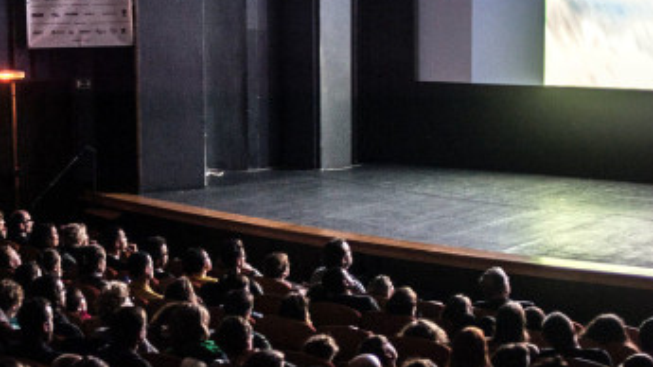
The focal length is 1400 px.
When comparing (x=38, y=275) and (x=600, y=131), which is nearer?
(x=38, y=275)

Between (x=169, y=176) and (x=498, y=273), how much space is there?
6265mm

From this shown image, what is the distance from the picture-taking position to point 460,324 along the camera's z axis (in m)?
7.65

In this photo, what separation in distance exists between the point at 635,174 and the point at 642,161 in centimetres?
16

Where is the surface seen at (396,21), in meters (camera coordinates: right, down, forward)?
(0.80, -1.86, 16.39)

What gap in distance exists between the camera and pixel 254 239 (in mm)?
11521

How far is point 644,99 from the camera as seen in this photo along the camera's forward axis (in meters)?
15.0

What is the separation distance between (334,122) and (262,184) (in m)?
1.87

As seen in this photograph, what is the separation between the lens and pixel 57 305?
264 inches

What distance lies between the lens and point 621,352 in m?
6.88

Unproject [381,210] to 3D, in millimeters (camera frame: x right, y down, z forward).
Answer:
(479, 244, 12443)

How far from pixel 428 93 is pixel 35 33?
4.93 metres

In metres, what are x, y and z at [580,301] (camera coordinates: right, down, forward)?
(1.70, 0.80, 9.57)

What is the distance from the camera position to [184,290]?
23.1 feet

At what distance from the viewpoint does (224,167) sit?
51.1 feet

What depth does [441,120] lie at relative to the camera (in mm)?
16386

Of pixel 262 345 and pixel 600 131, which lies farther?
pixel 600 131

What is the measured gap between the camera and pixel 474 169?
16138mm

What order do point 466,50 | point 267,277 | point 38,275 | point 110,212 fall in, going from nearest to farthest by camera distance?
point 38,275 < point 267,277 < point 110,212 < point 466,50

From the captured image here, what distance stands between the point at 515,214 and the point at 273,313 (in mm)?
4739

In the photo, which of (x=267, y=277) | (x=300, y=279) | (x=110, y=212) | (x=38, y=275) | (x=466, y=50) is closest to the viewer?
(x=38, y=275)

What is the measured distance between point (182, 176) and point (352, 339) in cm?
727

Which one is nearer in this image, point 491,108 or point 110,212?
point 110,212
